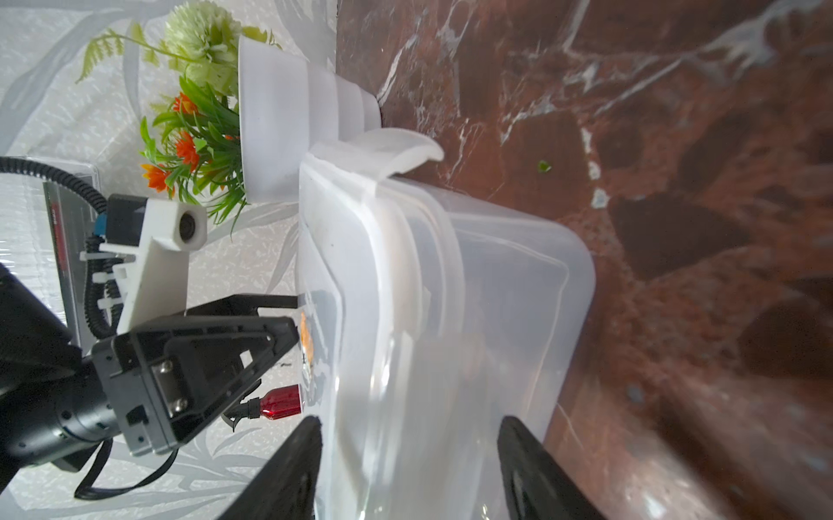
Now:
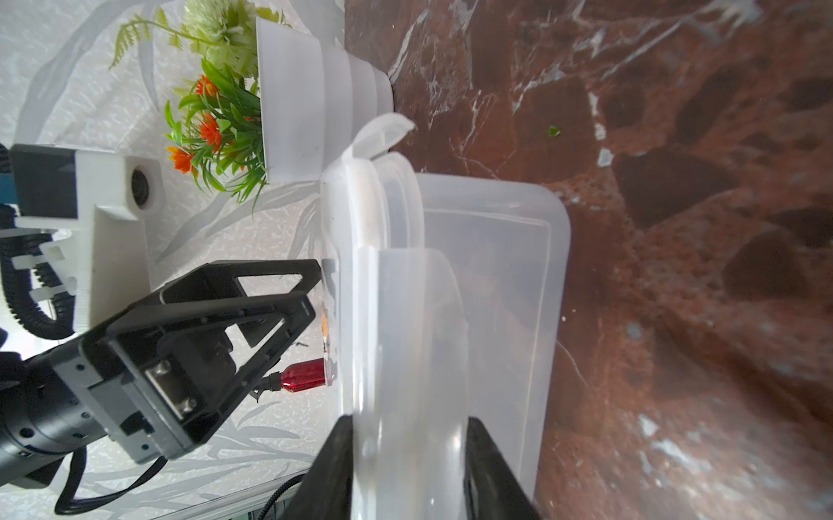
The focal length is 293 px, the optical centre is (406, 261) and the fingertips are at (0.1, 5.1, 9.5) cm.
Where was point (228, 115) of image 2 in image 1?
[206, 133]
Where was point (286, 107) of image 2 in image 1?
[268, 128]
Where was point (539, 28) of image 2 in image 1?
[528, 58]
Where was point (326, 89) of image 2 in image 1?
[310, 112]
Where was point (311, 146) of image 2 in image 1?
[293, 168]
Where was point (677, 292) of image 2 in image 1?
[685, 356]
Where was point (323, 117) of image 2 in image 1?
[306, 140]
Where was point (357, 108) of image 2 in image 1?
[343, 131]
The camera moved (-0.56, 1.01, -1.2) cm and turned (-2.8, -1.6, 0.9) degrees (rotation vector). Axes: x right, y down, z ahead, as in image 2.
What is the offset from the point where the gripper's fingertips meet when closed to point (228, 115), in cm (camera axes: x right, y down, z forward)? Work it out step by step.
In image 1: (206, 133)
Lens distortion: small
Corrected for the turn = (206, 133) rotated by (2.8, 1.6, -0.9) degrees = (211, 121)
Disparity in x = 211 - 228 = -17 px
Pixels from centre = 211 - 406 = -195 px
Depth = (focal length · move right - pixels from centre · move ahead) / disparity = (293 · (-0.56) - (-195) · (-1.2)) / (-17) = (-164.08 - 234) / (-17) = -398.08 / (-17) = 23.4 cm
Right of the camera ≈ -14.2 cm
Down from the camera ≈ -10.9 cm
From the fingertips = (right, down, depth) - fingertips = (-14.2, -10.9, 23.4) - (0.1, 5.1, 9.5) = (-14.3, -16.0, 13.9) cm
Between the fingers? no
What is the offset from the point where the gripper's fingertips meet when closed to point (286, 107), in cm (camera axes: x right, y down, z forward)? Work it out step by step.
In image 1: (268, 128)
Lens distortion: small, but non-square pixels can throw off triangulation
Depth by eye ≈ 23.0 cm
Right of the camera ≈ -9.4 cm
Down from the camera ≈ -11.3 cm
From the fingertips = (right, down, depth) - fingertips = (-9.4, -11.3, 23.0) - (0.1, 5.1, 9.5) = (-9.5, -16.4, 13.5) cm
Between the fingers? no
